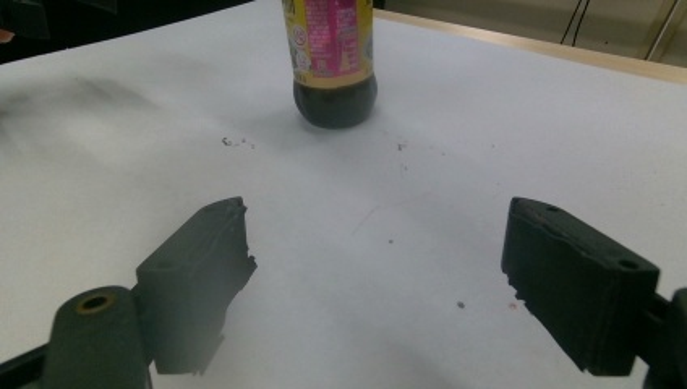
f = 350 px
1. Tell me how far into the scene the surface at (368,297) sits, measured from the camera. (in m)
0.161
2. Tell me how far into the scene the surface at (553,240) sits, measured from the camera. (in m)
0.078
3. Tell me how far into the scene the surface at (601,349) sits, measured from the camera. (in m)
0.067
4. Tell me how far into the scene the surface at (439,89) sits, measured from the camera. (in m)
0.315
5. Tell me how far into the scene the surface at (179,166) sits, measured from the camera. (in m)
0.248
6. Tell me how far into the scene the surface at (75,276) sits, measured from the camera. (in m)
0.179
